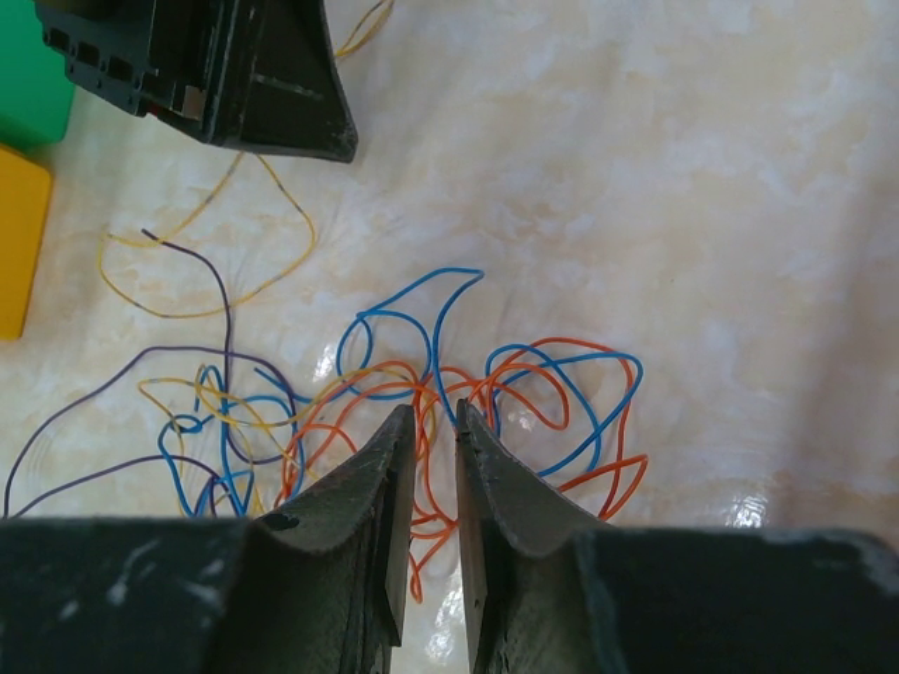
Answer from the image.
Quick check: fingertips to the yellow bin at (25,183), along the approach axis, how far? approx. 18.4 centimetres
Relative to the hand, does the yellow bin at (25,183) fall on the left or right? left
